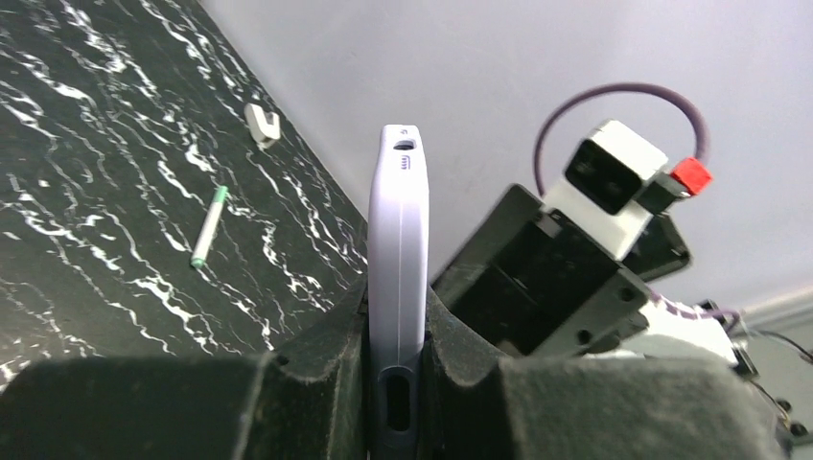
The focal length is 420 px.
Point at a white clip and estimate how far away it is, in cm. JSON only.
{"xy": [264, 129], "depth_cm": 61.7}
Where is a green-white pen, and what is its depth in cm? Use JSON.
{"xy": [216, 208], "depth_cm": 50.0}
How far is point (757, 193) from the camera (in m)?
0.62
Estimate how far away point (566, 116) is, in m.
0.64
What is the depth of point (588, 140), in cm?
23.6
